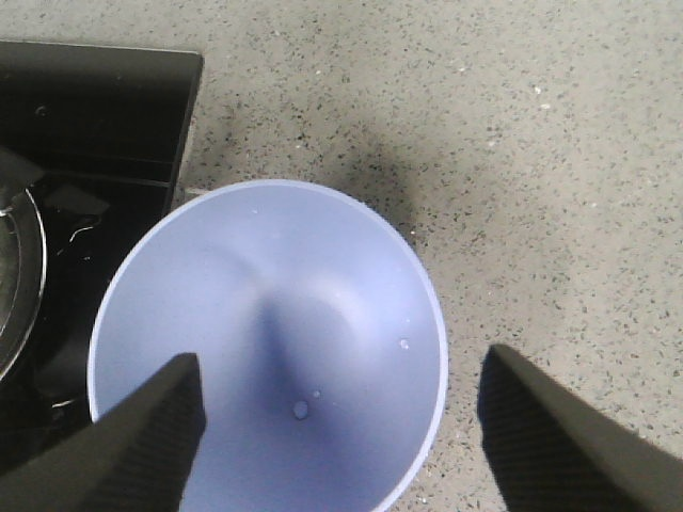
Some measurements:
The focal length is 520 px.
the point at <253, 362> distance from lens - 27.4 centimeters
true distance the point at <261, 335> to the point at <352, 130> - 13.0 centimeters
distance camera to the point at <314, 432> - 25.8 centimeters
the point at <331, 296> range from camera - 27.0 centimeters
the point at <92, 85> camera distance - 33.9 centimeters
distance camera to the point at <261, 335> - 27.6 centimeters
